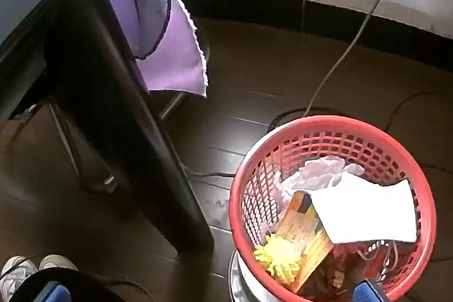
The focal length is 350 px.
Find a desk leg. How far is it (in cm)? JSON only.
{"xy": [121, 117], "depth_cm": 33.9}
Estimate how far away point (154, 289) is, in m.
0.73
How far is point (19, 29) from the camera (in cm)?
15.7
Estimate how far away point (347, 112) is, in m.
0.88
